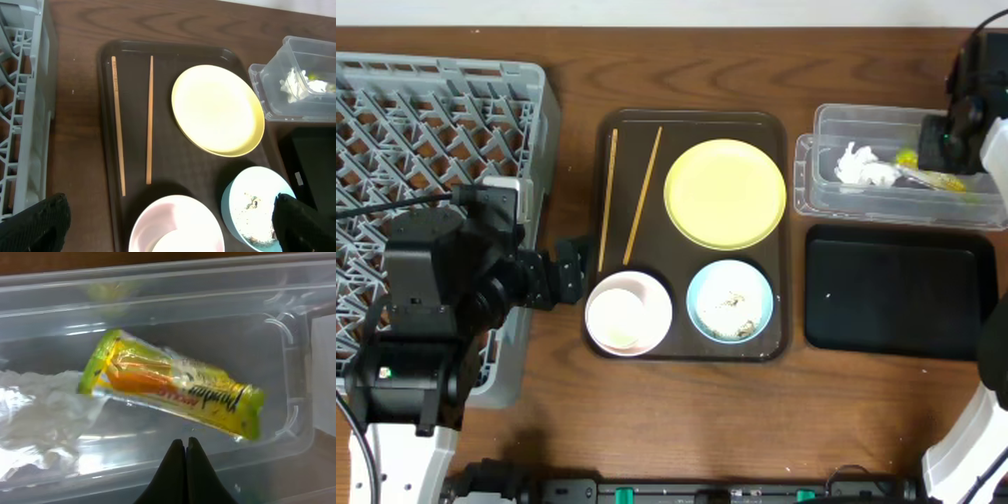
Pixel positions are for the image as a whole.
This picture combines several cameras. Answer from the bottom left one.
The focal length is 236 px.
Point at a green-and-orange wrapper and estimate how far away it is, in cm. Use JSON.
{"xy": [176, 384], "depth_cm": 15.8}
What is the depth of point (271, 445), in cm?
21.1
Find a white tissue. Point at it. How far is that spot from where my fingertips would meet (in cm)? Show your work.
Where the fingertips would meet: pixel (179, 459), depth ≈ 9.5 cm
White tissue: pixel (23, 421), depth ≈ 13.9 cm
Forward = object depth - fingertip depth = 13.9 - 9.5 = 4.4 cm
Right of the fingertips ≈ -9.3 cm
Down from the fingertips ≈ -0.6 cm
Straight-line distance = sqrt(forward^2 + right^2 + down^2) = sqrt(4.4^2 + (-9.3)^2 + (-0.6)^2) = 10.3 cm
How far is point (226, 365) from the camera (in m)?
0.197
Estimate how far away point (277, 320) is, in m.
0.199
